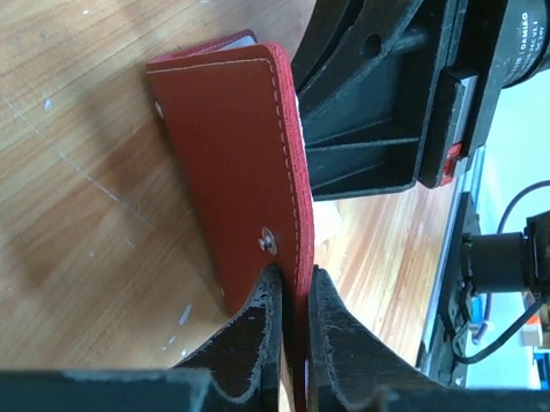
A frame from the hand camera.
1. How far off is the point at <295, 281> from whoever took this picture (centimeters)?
Approx. 12.2cm.
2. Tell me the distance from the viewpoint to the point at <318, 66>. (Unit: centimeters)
Approx. 18.4cm.
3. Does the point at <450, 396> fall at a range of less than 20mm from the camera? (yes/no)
No.
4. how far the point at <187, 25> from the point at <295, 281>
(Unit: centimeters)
Approx. 12.6cm.
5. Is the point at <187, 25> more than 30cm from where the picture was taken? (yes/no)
No.
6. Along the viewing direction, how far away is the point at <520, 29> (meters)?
Approx. 0.184m.
